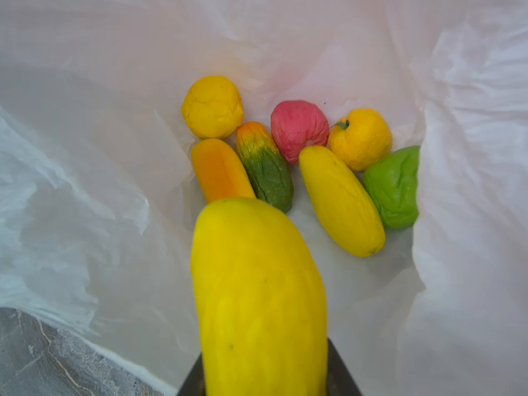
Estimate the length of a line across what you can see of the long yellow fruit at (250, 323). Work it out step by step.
Actual span ≈ 3.4 cm
Opposite edges: (199, 325), (326, 322)
Span in the image = √((326 − 199)² + (325 − 322)²) = 127 px
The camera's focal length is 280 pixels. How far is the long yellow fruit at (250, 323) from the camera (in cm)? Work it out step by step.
Distance from the camera = focal length × actual span / span in the image = 280 × 3.4 / 127 = 7.5 cm
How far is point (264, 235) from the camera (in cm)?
7.6
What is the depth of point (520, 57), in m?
0.089
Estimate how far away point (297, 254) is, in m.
0.078
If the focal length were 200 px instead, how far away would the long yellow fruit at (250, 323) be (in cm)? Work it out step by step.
Distance from the camera = focal length × actual span / span in the image = 200 × 3.4 / 127 = 5.4 cm
